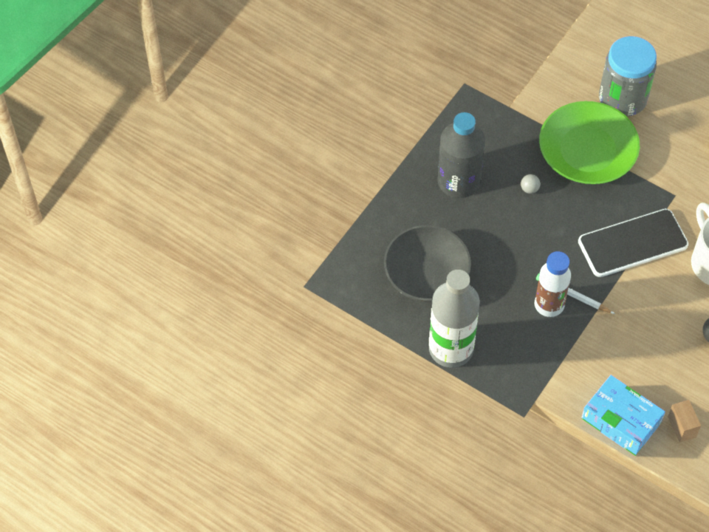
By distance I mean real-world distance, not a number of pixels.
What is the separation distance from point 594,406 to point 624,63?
53.0 cm

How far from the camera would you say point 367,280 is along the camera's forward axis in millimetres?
2373

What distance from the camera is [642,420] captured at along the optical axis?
2.220 m

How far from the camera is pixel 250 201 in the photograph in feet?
10.904

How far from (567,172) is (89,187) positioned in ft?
4.047

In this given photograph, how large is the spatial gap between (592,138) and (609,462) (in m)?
0.784

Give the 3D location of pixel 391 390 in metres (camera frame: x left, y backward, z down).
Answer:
(-0.069, -3.112, 0.233)

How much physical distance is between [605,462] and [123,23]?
1.396m

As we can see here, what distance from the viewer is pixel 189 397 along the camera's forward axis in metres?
3.106

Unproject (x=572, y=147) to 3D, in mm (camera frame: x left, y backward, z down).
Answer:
(-325, -2482, -177)

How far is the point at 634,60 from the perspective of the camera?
2.431 meters

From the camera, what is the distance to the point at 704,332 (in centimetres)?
230.2

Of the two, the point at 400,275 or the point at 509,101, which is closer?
the point at 400,275

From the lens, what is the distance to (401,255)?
2.380 metres

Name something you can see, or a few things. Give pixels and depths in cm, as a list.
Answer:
- bowl (424, 260): 238.5 cm
- jar (628, 74): 242.5 cm

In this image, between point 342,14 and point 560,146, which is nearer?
point 560,146

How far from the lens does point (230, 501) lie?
3001mm

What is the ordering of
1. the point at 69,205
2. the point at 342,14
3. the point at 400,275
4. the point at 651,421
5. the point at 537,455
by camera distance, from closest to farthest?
the point at 651,421 < the point at 400,275 < the point at 537,455 < the point at 69,205 < the point at 342,14
